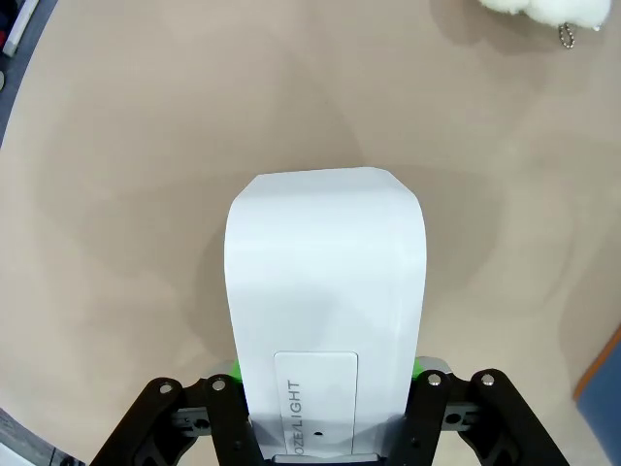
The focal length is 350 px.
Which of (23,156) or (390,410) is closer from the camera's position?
(390,410)

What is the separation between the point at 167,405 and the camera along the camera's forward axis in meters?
0.093

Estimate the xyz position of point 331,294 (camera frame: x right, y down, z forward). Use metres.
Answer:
(0.005, 0.014, 0.085)

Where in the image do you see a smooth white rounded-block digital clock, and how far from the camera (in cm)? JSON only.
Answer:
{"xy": [325, 292], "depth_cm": 8.5}

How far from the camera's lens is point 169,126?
0.129 metres

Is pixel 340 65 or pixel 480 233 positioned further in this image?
pixel 480 233

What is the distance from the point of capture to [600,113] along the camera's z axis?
138mm

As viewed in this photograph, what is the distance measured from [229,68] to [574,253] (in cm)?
20.6

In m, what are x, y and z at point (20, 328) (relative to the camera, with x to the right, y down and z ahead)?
(-0.176, 0.055, 0.157)

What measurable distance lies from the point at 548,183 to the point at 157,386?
19.4 cm

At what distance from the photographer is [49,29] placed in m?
0.106

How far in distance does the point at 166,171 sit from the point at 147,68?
0.145 ft

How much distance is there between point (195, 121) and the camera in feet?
0.425

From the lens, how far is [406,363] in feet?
0.299

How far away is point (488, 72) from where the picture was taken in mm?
130

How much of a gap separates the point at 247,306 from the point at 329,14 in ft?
0.367

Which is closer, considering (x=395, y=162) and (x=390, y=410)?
(x=390, y=410)

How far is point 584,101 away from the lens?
0.136 m
